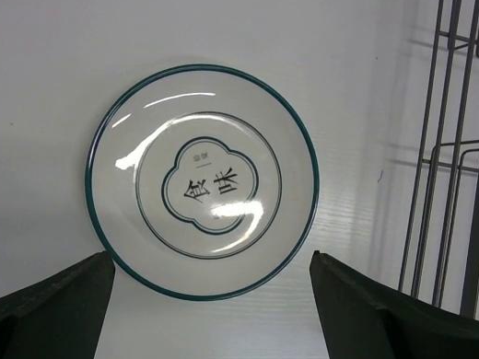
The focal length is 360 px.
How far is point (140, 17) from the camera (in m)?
0.275
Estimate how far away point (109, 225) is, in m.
0.277
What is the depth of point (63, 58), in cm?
26.6
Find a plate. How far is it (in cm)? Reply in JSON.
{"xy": [203, 174], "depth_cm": 28.9}
